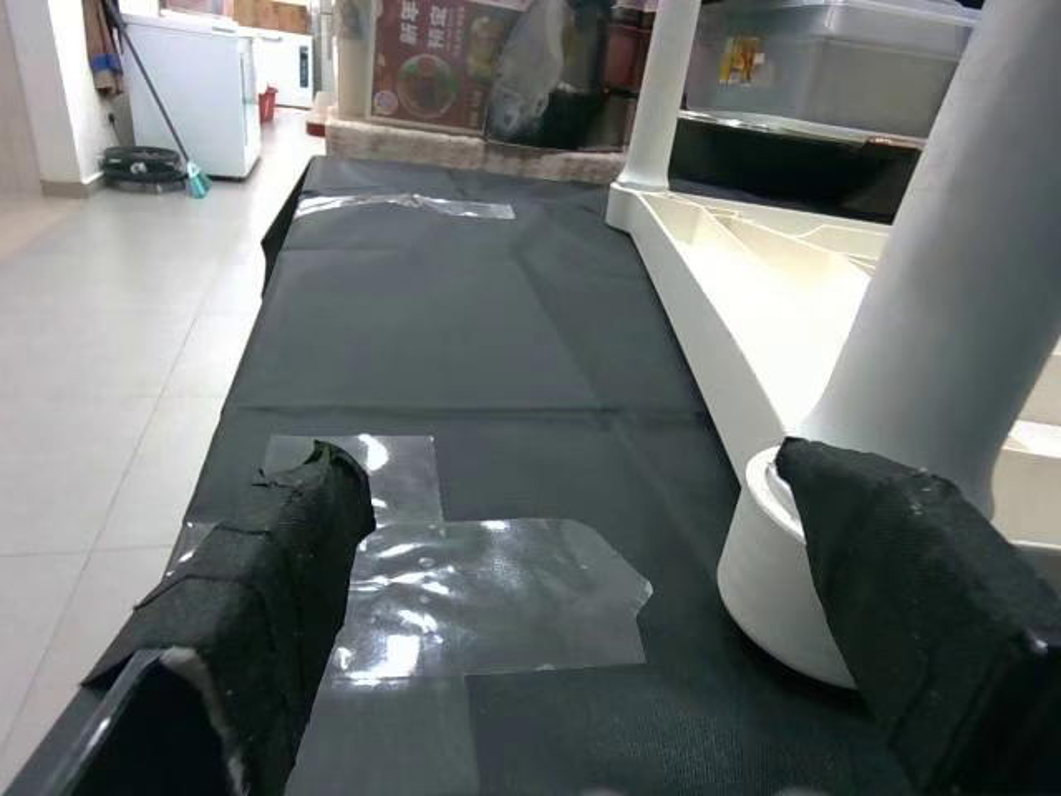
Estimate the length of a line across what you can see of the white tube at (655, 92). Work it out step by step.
Actual size ~ 3.4 cm
Endpoints: (640, 90), (681, 97)
Size in pixels = sqrt((681 - 640)**2 + (97 - 90)**2) = 42 px
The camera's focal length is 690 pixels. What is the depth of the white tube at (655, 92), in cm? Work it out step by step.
Depth = focal length * actual size / size in pixels = 690 * 3.4 / 42 = 55.9 cm
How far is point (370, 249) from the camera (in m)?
0.436
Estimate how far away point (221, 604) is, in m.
0.064
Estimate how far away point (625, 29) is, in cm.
113.0
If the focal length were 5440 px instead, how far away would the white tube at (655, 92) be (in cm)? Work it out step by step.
Depth = focal length * actual size / size in pixels = 5440 * 3.4 / 42 = 440.4 cm
